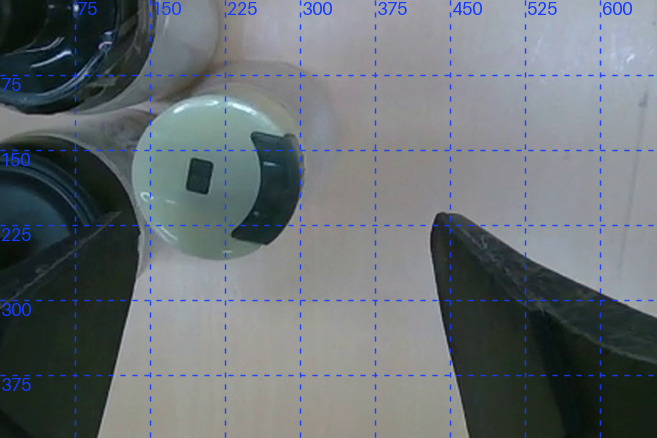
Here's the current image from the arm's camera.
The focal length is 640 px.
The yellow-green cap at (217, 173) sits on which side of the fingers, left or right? Left.
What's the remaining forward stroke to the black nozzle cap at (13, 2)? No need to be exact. Roughly 32 mm.
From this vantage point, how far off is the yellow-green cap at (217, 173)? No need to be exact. Roughly 173 mm.
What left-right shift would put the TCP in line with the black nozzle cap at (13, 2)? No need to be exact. Left 59 mm.
